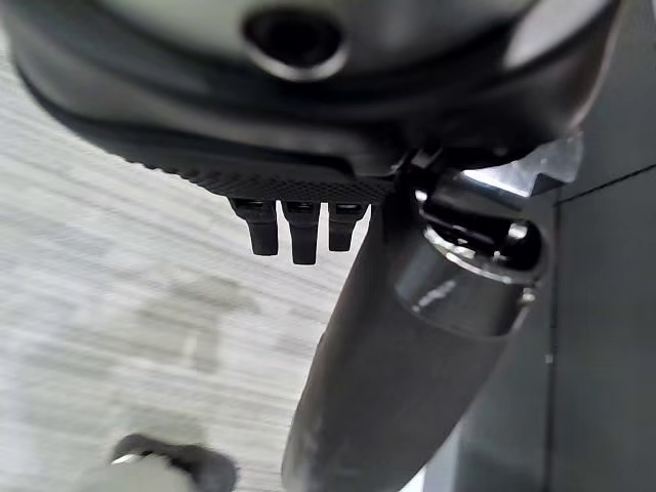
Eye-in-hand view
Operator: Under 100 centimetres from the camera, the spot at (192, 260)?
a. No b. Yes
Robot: b
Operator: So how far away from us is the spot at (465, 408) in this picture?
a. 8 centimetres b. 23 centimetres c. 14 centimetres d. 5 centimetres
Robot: a
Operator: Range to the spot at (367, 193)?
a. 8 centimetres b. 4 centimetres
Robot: a
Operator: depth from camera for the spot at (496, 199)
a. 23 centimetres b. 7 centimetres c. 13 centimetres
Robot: b
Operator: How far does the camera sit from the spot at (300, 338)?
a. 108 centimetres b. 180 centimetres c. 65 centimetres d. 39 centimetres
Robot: c
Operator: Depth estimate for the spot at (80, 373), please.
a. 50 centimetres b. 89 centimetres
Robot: a
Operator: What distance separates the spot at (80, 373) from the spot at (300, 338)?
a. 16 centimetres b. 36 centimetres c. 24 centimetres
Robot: b
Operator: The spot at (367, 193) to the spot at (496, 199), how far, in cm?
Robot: 3 centimetres
